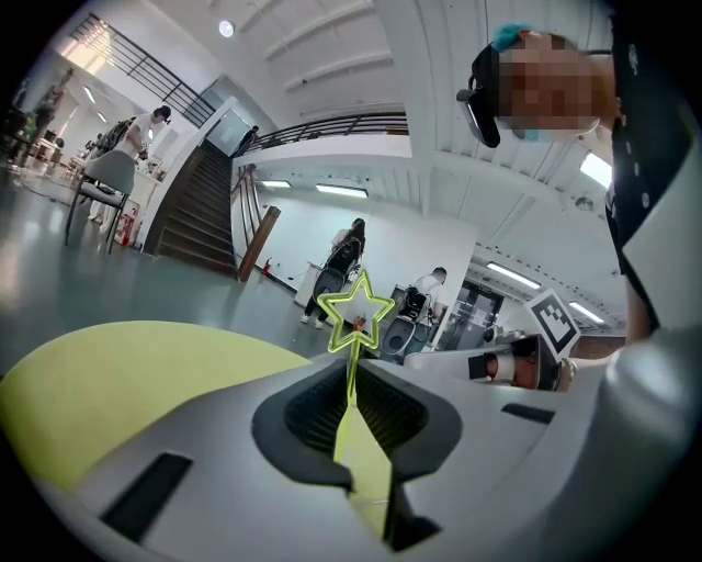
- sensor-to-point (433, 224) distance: 8.6 ft
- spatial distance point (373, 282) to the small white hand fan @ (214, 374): No small white hand fan in view
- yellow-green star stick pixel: (355, 316)
